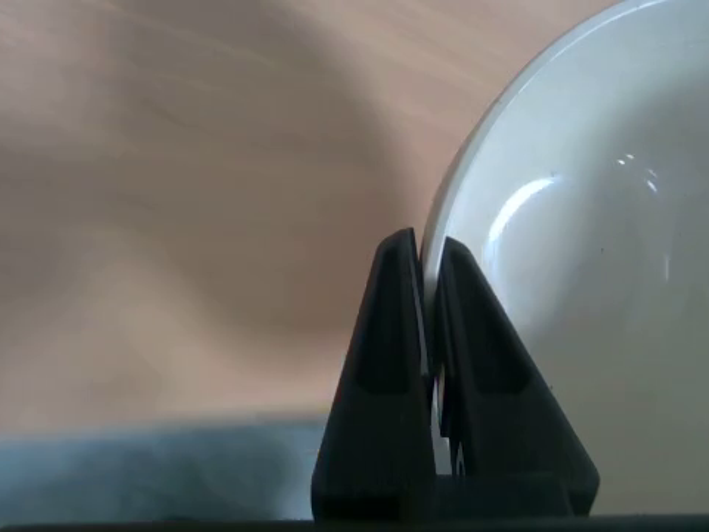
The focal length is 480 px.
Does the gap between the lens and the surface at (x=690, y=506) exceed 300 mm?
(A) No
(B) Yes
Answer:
(A)
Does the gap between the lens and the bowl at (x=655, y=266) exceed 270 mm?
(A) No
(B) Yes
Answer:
(A)
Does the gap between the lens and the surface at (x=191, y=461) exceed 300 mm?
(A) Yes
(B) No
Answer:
(B)
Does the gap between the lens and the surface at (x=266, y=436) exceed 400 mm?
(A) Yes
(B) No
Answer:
(B)
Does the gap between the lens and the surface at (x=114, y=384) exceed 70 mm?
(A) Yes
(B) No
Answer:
(A)
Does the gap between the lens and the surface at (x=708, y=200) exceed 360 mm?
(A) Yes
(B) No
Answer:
(B)
